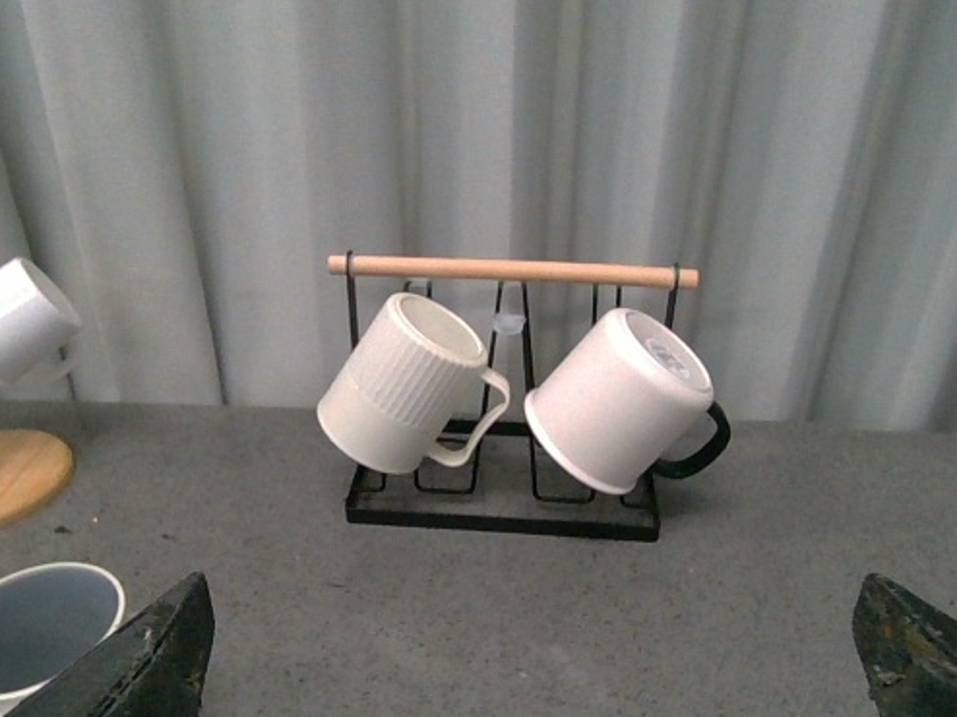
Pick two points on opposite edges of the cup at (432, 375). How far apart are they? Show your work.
True size ~ 11.4 cm
Endpoints: (370, 468), (466, 325)
Size in the image = sqrt((466 - 370)**2 + (468 - 325)**2) = 172 px
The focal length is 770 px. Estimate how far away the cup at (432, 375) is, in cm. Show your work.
Distance from the camera = focal length * true size / size in the image = 770 * 11.4 / 172 = 51.0 cm
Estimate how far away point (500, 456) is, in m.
0.63
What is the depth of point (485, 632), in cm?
47.0
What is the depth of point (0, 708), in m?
0.31
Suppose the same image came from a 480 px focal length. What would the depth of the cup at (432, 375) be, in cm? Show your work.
Distance from the camera = focal length * true size / size in the image = 480 * 11.4 / 172 = 31.8 cm
